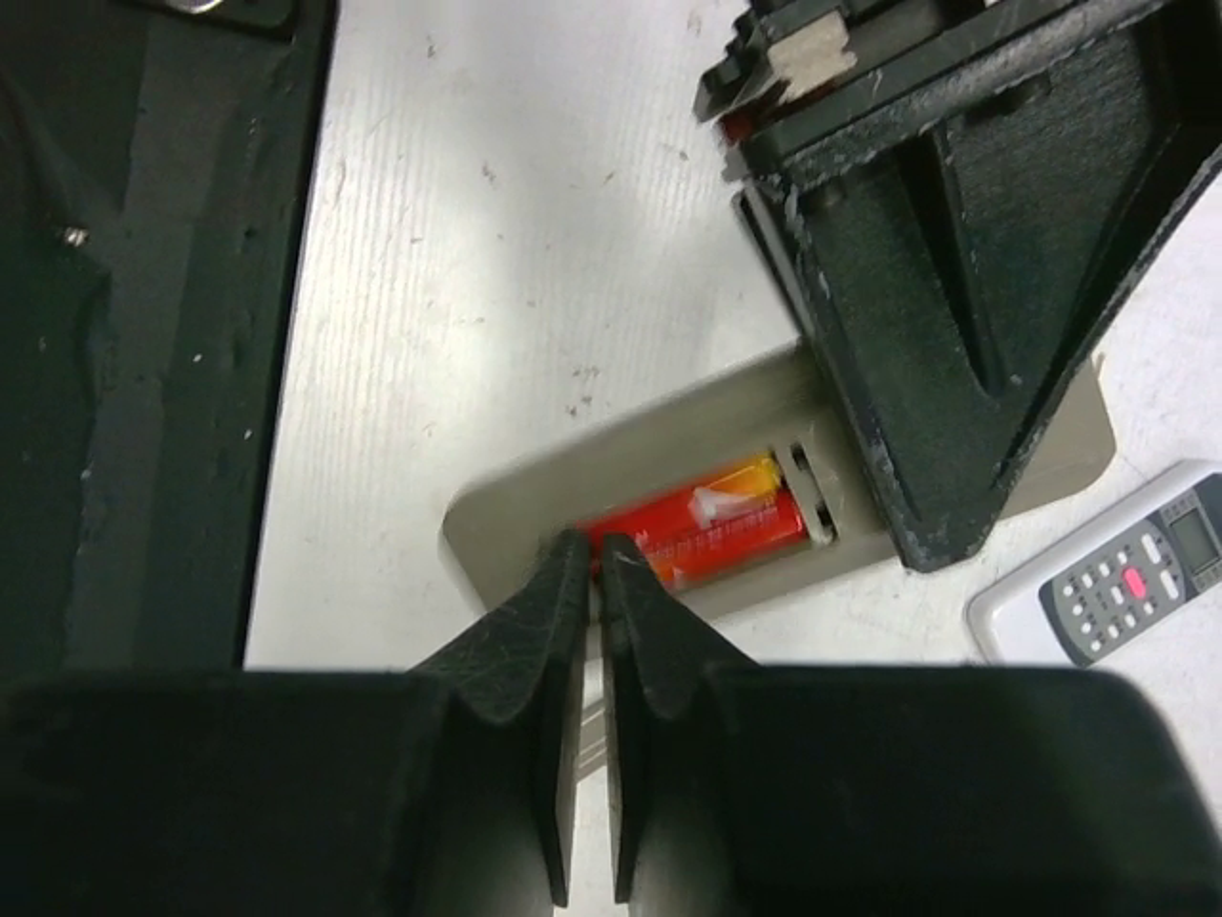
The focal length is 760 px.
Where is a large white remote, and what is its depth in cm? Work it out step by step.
Pixel: (1142, 558)
Opposite edges: (1081, 527), (1147, 628)
Size in the image = √((1147 - 1081)² + (628 - 527)²) = 121 px
Real size ≈ 5.2 cm
Depth = focal length · real size / size in the image = 760 · 5.2 / 121 = 32.7 cm
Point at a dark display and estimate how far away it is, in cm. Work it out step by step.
Pixel: (1190, 530)
Opposite edges: (1183, 516), (1204, 565)
Size in the image = √((1204 - 1183)² + (565 - 516)²) = 53 px
Real size ≈ 2.4 cm
Depth = focal length · real size / size in the image = 760 · 2.4 / 53 = 34.4 cm
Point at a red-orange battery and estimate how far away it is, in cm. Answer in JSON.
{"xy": [697, 554], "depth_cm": 14.8}
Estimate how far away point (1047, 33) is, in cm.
9.3
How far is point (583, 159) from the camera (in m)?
0.303
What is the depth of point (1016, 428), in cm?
12.6
